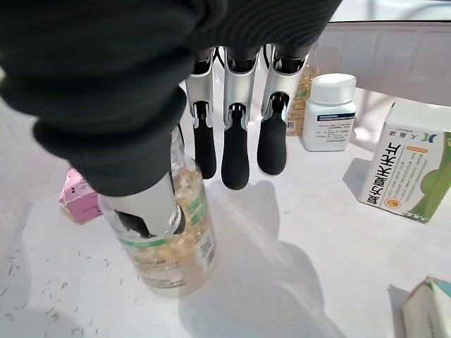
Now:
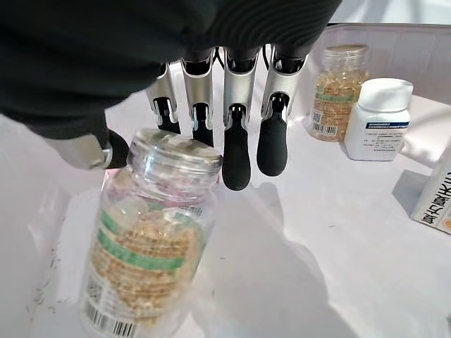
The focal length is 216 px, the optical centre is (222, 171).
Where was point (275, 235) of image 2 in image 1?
[235, 225]
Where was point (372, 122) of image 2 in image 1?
[322, 114]
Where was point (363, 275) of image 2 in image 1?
[313, 255]
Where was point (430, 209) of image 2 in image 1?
[373, 190]
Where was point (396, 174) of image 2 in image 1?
[347, 162]
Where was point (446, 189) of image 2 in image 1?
[383, 170]
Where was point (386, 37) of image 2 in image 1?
[334, 36]
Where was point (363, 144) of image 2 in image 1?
[317, 135]
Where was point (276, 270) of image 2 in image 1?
[234, 258]
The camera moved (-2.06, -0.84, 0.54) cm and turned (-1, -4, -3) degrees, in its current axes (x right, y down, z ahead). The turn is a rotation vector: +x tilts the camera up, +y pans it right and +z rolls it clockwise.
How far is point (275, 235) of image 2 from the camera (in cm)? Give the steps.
Match in image 1: (235, 225)
Lens distortion: small
Without the rotation = (235, 225) rotated by (1, 4, 3) degrees = (247, 222)
Shift in x = 247 - 275 = -28 px
Pixels from centre = 247 - 222 = 25 px
Depth = (focal length * move right - pixels from centre * move ahead) / shift = (216 * (-2.06) - 25 * 0.54) / (-28) = (-444.96 - 13.5) / (-28) = -458.46 / (-28) = 16.4 cm
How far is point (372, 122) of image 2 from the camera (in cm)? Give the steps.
Match in image 1: (322, 114)
Lens distortion: small
Without the rotation = (322, 114) rotated by (1, 4, 3) degrees = (345, 114)
Shift in x = 345 - 372 = -27 px
Pixels from centre = 345 - 222 = 123 px
Depth = (focal length * move right - pixels from centre * move ahead) / shift = (216 * (-2.06) - 123 * 0.54) / (-27) = (-444.96 - 66.42) / (-27) = -511.38 / (-27) = 18.9 cm
